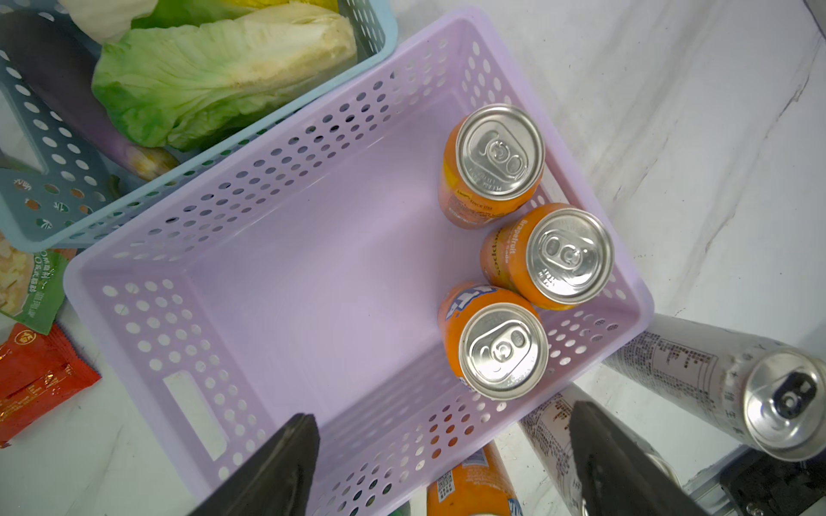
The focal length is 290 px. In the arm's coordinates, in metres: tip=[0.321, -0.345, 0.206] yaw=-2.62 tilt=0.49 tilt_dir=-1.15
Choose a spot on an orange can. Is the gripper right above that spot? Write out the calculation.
Orange can: at (494, 149)
Where the gripper would land: (413, 319)
Offset right in the picture: about 0.046 m
Offset up in the picture: about 0.113 m
Picture right, in the arm's axes = (cos(yaw), sin(yaw)) = (cos(-2.62), sin(-2.62)) = (-0.867, -0.498)
Picture up, in the arm's axes = (-sin(yaw), cos(yaw)) = (0.498, -0.867)
Move = offset right * picture right + offset up * picture up = 0.046 * (-0.867, -0.498) + 0.113 * (0.498, -0.867) = (0.016, -0.121) m
New position = tip + move = (0.321, -0.345) + (0.016, -0.121) = (0.337, -0.466) m
Distance to move = sqrt(0.016^2 + (-0.121)^2) = 0.122 m
Lined up (within 0.02 m)? 0.122 >= 0.02, so no
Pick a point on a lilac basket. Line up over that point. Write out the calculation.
Lilac basket: at (265, 294)
Where the gripper would land: (413, 319)
Offset right in the picture: about -0.138 m
Offset up in the picture: about 0.022 m
Picture right, in the arm's axes = (cos(yaw), sin(yaw)) = (cos(-2.62), sin(-2.62)) = (-0.867, -0.498)
Picture up, in the arm's axes = (-sin(yaw), cos(yaw)) = (0.498, -0.867)
Move = offset right * picture right + offset up * picture up = -0.138 * (-0.867, -0.498) + 0.022 * (0.498, -0.867) = (0.131, 0.050) m
New position = tip + move = (0.321, -0.345) + (0.131, 0.050) = (0.452, -0.295) m
Distance to move = sqrt(0.131^2 + 0.050^2) = 0.140 m
Lined up before the move (within 0.02 m)? 0.140 >= 0.02, so no
